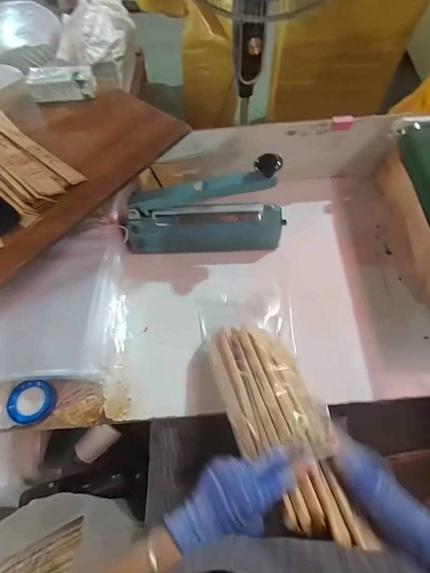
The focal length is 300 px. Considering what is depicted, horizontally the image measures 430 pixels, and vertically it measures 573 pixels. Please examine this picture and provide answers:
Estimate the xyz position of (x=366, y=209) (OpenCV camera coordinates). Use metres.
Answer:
(0.345, -0.176, 0.684)

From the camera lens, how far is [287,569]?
200 mm

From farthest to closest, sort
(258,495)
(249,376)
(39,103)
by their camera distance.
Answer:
(39,103) > (249,376) > (258,495)

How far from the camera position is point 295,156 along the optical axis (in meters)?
0.654

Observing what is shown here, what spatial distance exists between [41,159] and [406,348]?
0.741 meters

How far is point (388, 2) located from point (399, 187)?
2.849ft

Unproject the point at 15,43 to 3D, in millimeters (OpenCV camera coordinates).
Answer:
(-1146, -1396, 1725)

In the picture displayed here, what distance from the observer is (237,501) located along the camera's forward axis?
0.981ft

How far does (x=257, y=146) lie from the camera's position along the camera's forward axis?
0.624 metres

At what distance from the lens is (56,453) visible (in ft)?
2.862

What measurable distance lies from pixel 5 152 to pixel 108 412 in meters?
0.490

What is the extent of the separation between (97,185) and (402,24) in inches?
49.82

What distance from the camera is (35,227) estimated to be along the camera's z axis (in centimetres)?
48.7

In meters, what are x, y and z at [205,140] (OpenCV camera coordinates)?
(-0.018, -0.294, 0.606)

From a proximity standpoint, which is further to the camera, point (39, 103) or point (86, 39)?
point (86, 39)

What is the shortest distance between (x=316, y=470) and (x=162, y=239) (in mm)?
471

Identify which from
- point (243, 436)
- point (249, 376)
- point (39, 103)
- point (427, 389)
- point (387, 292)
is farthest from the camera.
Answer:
point (39, 103)

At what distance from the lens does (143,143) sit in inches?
22.33

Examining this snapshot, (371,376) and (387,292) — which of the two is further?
(387,292)

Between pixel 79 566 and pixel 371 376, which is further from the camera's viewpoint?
pixel 371 376

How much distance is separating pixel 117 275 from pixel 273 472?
412 millimetres

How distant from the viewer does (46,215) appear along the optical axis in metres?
0.495

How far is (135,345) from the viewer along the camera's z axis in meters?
0.550
